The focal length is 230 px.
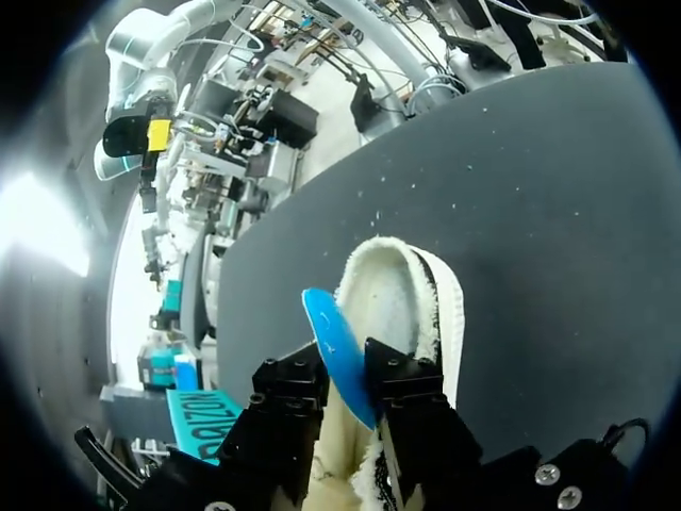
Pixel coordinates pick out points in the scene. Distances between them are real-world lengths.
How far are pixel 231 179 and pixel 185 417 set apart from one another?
2330 millimetres

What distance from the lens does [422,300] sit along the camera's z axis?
0.333 feet

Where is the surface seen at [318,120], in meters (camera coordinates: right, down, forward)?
(-0.286, -1.437, 1.967)

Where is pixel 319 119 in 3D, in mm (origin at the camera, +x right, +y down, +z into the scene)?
(-273, -1438, 1949)

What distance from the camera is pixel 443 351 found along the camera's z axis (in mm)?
89

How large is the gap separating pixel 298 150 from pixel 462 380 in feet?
7.44

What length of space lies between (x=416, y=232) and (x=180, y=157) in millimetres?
1956

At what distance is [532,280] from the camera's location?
0.344 feet

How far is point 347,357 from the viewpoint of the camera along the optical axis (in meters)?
0.09

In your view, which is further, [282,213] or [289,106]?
[289,106]

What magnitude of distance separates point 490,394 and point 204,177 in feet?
14.40

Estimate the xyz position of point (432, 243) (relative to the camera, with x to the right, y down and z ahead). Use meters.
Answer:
(0.065, -0.014, 0.163)

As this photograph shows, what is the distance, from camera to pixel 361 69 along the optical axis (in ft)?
5.50

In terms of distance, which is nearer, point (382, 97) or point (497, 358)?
point (497, 358)

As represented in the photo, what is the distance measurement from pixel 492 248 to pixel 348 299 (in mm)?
102

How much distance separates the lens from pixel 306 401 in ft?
0.22

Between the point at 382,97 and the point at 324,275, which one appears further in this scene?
the point at 382,97

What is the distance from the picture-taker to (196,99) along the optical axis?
1.27 m

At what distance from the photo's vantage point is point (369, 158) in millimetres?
230

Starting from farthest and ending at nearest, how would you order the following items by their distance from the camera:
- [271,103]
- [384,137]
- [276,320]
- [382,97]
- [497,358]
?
[271,103]
[382,97]
[276,320]
[384,137]
[497,358]

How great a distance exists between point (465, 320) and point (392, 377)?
3.40 inches

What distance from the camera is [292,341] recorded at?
0.26 metres

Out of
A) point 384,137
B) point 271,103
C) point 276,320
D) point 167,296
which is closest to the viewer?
point 384,137
